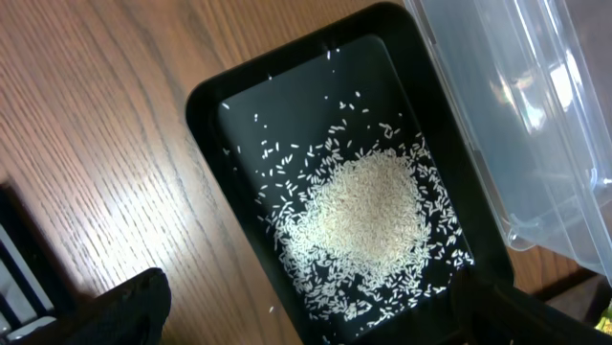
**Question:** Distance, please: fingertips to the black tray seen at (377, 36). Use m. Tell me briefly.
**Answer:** 0.233m from the fingertips.

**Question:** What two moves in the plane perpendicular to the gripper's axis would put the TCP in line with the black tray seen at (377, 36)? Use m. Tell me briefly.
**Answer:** Shift 0.059m to the right and 0.060m up.

